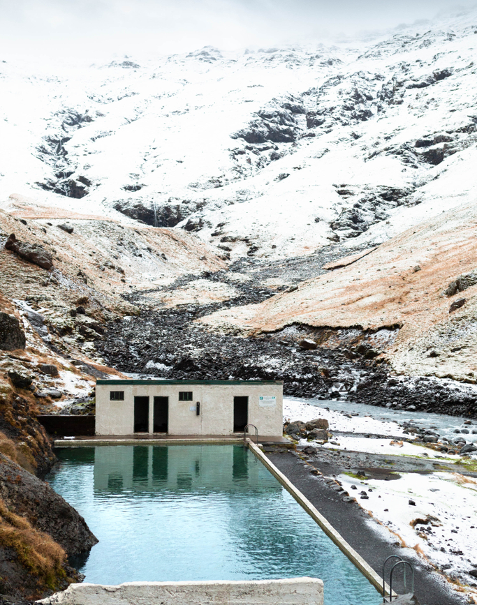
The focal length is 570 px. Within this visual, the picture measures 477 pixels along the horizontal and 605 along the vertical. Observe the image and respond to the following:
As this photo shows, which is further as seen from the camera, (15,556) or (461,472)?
(461,472)

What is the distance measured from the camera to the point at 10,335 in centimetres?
3608

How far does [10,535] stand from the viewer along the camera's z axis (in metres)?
12.3

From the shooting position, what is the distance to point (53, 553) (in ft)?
43.5

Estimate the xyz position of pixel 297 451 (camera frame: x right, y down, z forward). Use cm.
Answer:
(290, 729, 2783)

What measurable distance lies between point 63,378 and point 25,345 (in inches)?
171

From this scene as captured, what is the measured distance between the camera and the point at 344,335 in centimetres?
5605

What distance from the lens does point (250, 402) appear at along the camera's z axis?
3070 centimetres

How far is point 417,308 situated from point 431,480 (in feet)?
119

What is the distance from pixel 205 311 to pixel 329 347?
925 inches

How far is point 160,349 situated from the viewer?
57424 mm

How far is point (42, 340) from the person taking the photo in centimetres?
4650

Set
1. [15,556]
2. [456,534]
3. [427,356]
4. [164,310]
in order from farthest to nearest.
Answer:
[164,310] > [427,356] > [456,534] > [15,556]

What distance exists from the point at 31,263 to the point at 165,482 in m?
49.9

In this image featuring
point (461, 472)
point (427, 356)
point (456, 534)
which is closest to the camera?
point (456, 534)

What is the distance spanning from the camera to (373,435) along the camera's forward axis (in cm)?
3199

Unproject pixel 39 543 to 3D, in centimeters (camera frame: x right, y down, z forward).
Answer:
(-449, 546, 1300)

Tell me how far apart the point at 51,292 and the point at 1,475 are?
167 feet

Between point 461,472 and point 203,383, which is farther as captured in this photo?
point 203,383

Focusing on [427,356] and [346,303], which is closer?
[427,356]

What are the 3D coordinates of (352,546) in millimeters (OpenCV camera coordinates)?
(3171, 6790, 15846)

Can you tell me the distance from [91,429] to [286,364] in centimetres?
2351

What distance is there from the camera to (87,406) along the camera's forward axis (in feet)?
105
